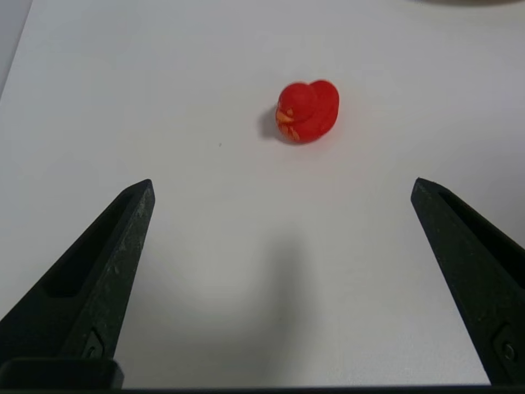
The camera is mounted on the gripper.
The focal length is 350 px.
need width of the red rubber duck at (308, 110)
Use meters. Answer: 0.045 meters
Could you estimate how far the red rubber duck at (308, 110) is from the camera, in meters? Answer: 0.235 meters
